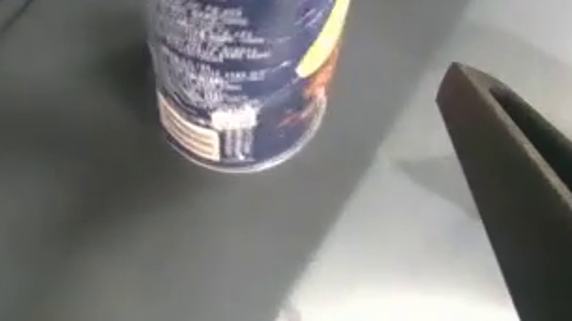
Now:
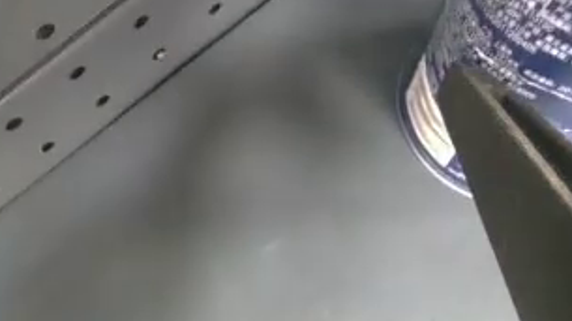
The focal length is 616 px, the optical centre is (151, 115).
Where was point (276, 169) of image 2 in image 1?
[39, 164]
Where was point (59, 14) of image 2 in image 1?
out of view
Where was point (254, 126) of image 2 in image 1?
[14, 133]
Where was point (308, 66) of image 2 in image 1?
[51, 73]
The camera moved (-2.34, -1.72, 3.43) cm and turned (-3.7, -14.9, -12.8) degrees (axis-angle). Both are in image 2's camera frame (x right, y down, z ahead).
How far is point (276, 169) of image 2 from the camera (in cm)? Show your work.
In image 1: (39, 164)
Lens distortion: small
Corrected for the turn = (39, 164) rotated by (3.7, 14.9, 12.8) degrees = (196, 116)
Shift in x = 196 − 276 = -80 px
Pixels from centre = 196 − 151 = 45 px
Depth = (focal length × move right − pixels from centre × move ahead) ÷ shift = (616 × (-2.34) − 45 × 3.43) ÷ (-80) = (-1441.44 − 154.35) ÷ (-80) = -1595.79 ÷ (-80) = 19.9 cm
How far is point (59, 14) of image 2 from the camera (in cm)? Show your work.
In image 1: out of view, so can't triangulate
Depth ≈ 16.4 cm
